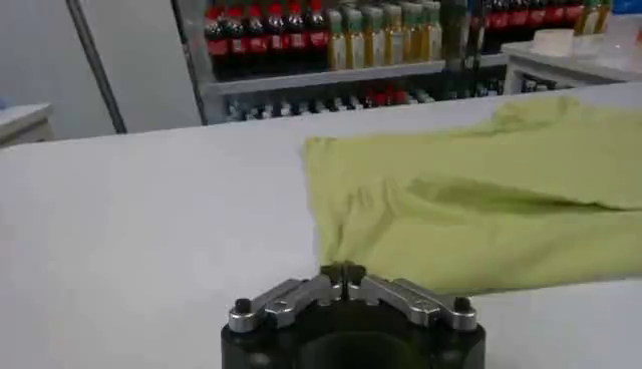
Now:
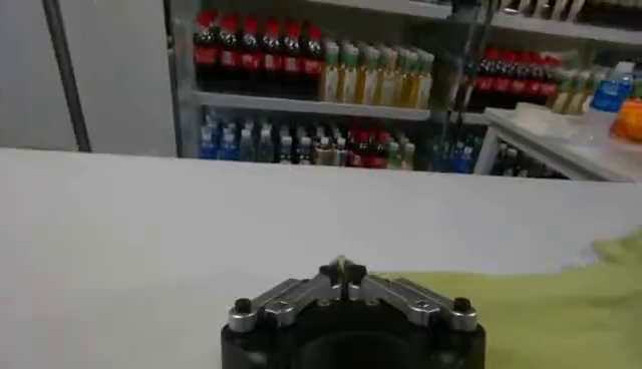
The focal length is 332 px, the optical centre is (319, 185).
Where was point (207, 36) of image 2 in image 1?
[216, 29]
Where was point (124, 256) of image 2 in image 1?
[155, 196]
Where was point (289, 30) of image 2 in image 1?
[291, 8]
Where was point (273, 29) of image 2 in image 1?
[276, 10]
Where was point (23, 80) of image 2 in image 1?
[74, 106]
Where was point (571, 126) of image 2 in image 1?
[596, 43]
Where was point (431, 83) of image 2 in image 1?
[442, 32]
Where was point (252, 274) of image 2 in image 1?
[257, 194]
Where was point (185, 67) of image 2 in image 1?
[201, 64]
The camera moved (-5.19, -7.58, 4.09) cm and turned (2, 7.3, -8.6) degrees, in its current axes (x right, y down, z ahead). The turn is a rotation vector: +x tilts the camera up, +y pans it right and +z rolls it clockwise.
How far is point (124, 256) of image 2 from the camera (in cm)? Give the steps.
Match in image 1: (155, 196)
Lens distortion: small
With the camera's turn undone = (155, 196) rotated by (-2, -7.3, 8.6) degrees = (98, 179)
Disparity in y = 179 − 256 = -77 px
Pixels from centre = 179 − 185 = -6 px
Depth = (focal length × move down − pixels from centre × move ahead) / disparity = (332 × (-7.58) − (-6) × 4.09) / (-77) = (-2516.56 − (-24.54)) / (-77) = -2492.02 / (-77) = 32.4 cm
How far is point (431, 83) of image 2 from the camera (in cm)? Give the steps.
Match in image 1: (442, 32)
Lens distortion: small
With the camera's turn undone = (442, 32) rotated by (-2, -7.3, 8.6) degrees = (414, 68)
Disparity in x = 414 − 431 = -17 px
Pixels from centre = 414 − 319 = 95 px
Depth = (focal length × move right − pixels from centre × move ahead) / disparity = (332 × (-5.19) − 95 × 4.09) / (-17) = (-1723.08 − 388.55) / (-17) = -2111.63 / (-17) = 124.2 cm
